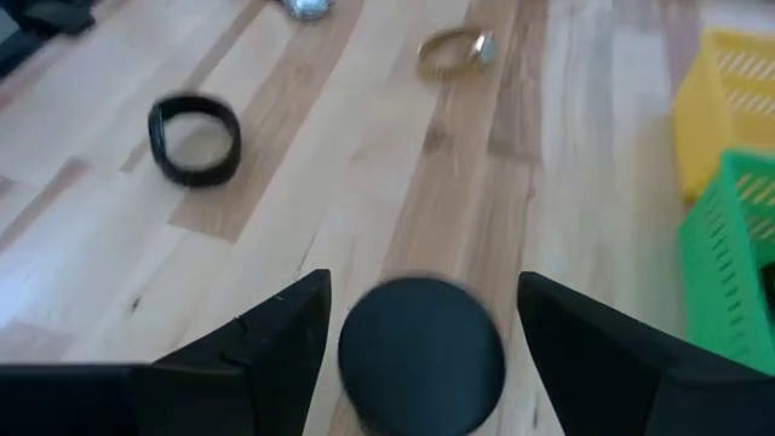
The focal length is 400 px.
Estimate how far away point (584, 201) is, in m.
0.255
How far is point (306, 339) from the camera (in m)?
0.084
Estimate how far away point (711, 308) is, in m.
0.193
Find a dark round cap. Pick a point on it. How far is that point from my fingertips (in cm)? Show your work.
Where the fingertips would meet: at (425, 287), depth ≈ 10.9 cm
Dark round cap: at (420, 346), depth ≈ 10.8 cm
Forward = object depth − fingertip depth = 10.8 − 10.9 = -0.1 cm
Right of the fingertips ≈ -0.1 cm
Down from the fingertips ≈ 1.6 cm
Total distance = √(forward² + right² + down²) = √((-0.1)² + (-0.1)² + 1.6²) = 1.6 cm
